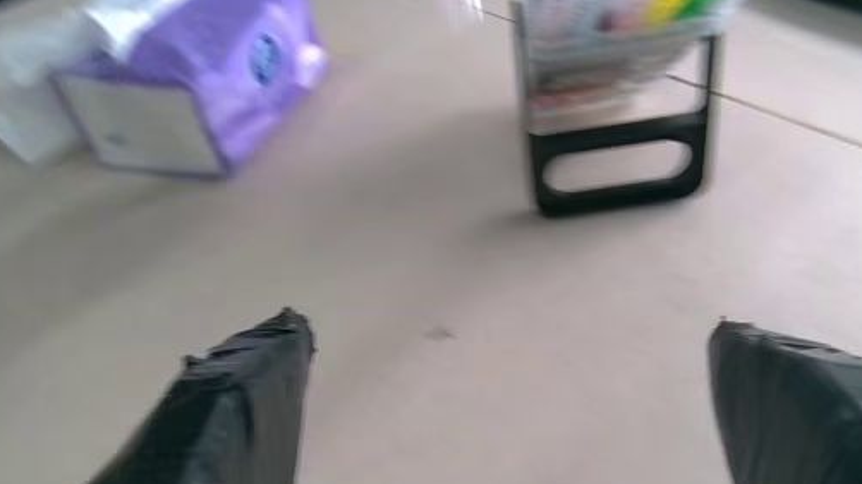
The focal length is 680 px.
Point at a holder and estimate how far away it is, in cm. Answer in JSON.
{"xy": [689, 129], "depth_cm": 26.3}
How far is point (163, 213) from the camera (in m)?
0.333
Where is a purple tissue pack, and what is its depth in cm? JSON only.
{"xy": [203, 86], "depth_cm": 31.5}
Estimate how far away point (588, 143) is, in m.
0.267
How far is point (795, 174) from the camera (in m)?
0.281
